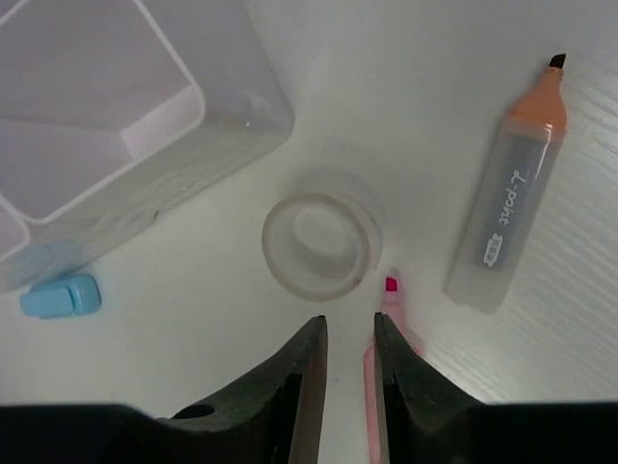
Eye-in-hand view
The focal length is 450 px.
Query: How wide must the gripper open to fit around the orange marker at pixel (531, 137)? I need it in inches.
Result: 0.9 in
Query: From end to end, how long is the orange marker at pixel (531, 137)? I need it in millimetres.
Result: 103 mm
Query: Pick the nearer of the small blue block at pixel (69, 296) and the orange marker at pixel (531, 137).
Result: the orange marker
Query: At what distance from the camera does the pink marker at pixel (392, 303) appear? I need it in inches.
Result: 8.0 in
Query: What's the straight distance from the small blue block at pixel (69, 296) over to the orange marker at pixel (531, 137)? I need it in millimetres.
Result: 253 mm
